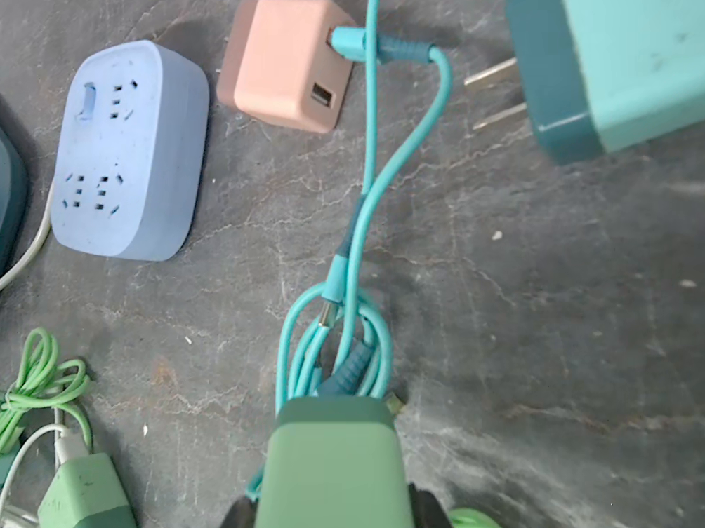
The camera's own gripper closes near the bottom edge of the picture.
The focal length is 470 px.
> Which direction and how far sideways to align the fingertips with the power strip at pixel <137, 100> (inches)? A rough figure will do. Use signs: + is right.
-4
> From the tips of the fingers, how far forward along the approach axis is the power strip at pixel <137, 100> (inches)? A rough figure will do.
6
